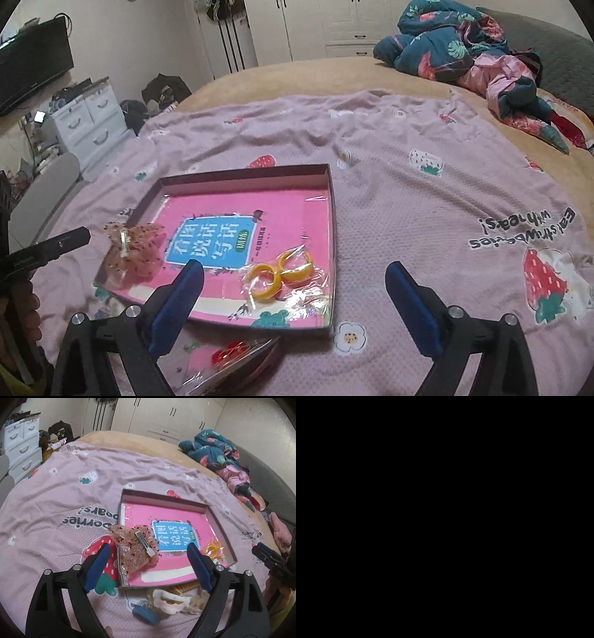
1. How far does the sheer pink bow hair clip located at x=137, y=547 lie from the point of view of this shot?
17.5 cm
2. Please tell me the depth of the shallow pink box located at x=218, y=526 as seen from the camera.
32.1 cm
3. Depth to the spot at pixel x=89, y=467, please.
35.2 cm
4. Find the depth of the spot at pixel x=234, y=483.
73.6 cm
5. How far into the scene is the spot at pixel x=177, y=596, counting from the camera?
15.2 cm
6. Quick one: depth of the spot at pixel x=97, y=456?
43.1 cm
